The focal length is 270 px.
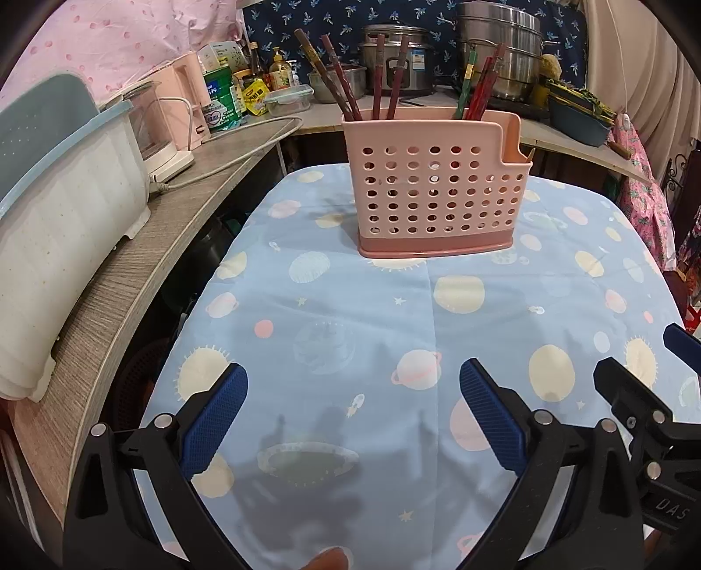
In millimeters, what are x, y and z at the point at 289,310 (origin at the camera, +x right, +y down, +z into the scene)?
(-60, 25, 255)

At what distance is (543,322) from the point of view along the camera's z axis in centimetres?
20.7

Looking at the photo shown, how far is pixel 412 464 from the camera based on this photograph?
0.509 feet

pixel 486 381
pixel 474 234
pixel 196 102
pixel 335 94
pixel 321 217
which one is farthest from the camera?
pixel 196 102

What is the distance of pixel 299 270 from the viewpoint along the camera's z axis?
0.945 feet

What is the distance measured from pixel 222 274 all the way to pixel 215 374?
5.17 inches

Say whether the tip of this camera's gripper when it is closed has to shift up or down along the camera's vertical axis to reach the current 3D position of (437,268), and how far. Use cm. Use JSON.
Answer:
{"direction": "up", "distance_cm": 5.0}

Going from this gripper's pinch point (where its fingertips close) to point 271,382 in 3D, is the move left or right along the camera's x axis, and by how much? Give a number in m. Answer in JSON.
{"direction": "left", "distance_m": 0.067}

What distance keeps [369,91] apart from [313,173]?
0.55 meters

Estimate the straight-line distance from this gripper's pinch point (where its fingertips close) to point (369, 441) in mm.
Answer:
89

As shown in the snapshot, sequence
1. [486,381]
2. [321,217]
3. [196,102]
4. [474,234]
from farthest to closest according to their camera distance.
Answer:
1. [196,102]
2. [321,217]
3. [474,234]
4. [486,381]

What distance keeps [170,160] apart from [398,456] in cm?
59.0

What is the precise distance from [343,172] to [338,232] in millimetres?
169

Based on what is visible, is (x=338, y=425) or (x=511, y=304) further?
(x=511, y=304)

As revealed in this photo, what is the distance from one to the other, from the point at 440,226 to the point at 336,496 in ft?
0.83

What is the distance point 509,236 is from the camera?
26.9 cm

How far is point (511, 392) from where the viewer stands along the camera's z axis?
7.9cm

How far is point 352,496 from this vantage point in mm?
144

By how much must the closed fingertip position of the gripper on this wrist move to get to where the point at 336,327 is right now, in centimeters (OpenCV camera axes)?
(-1.3, 0.3, 10.6)

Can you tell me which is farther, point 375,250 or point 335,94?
point 375,250

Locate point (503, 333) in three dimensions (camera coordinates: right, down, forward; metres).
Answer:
(0.134, 0.043, 0.209)

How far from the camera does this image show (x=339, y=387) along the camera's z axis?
7.90 inches

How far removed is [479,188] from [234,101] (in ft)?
2.42

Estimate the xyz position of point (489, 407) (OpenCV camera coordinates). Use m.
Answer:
(0.050, 0.044, 0.080)

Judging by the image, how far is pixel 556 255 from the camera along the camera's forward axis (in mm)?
257

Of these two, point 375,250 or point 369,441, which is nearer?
point 369,441

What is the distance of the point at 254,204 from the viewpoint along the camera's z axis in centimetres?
60.9
